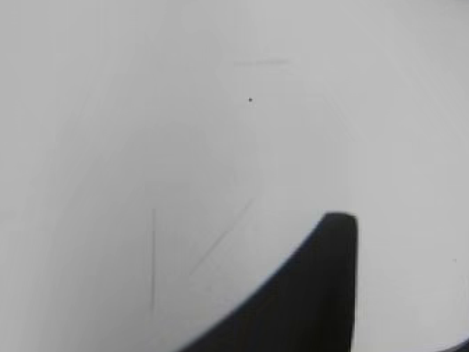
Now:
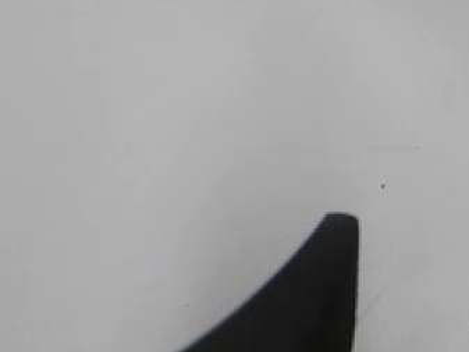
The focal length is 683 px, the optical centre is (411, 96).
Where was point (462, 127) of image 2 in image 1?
[331, 38]
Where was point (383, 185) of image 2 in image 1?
[251, 99]
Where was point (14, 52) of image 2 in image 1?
out of view
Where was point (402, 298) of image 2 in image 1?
[273, 206]
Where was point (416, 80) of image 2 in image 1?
out of view
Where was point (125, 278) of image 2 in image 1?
out of view
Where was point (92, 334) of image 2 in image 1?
out of view
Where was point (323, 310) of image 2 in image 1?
on the gripper
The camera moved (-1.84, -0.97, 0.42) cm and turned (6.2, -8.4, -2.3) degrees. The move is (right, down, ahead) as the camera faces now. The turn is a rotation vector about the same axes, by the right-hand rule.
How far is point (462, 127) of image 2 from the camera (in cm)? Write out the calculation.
Match in image 1: (331, 38)
Lens distortion: small
Corrected for the turn = (331, 38) rotated by (-6.2, 8.4, 2.3) degrees = (433, 111)
Shift in x = 433 − 462 = -29 px
Pixels from centre = 433 − 411 = 22 px
Depth = (focal length × move right − pixels from centre × move ahead) / shift = (683 × (-1.84) − 22 × 0.42) / (-29) = (-1256.72 − 9.24) / (-29) = -1265.96 / (-29) = 43.7 cm
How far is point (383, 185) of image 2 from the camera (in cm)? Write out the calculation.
Match in image 1: (251, 99)
Lens distortion: small
Corrected for the turn = (251, 99) rotated by (-6.2, 8.4, 2.3) degrees = (352, 168)
Shift in x = 352 − 383 = -31 px
Pixels from centre = 352 − 411 = -59 px
Depth = (focal length × move right − pixels from centre × move ahead) / shift = (683 × (-1.84) − (-59) × 0.42) / (-31) = (-1256.72 − (-24.78)) / (-31) = -1231.94 / (-31) = 39.7 cm
